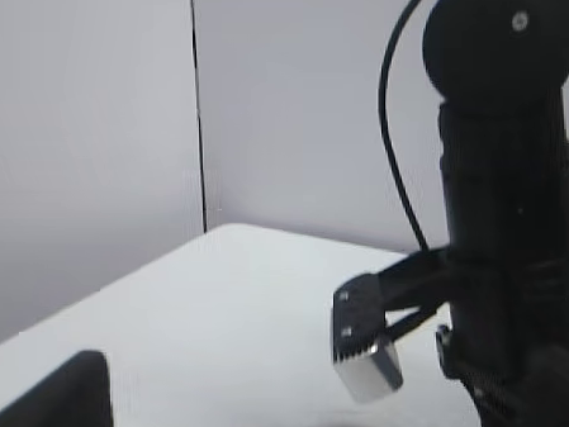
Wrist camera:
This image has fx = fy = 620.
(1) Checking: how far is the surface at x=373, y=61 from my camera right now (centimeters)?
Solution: Maybe 65.3 cm.
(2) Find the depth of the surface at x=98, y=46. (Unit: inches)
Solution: Approximately 26.9 in.
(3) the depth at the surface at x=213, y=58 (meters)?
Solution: 0.772 m.
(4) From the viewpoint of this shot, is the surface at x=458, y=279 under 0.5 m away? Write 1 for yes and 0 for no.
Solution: 1
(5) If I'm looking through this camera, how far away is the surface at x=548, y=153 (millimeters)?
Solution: Estimated at 235 mm.
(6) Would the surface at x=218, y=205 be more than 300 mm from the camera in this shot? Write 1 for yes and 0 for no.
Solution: 1
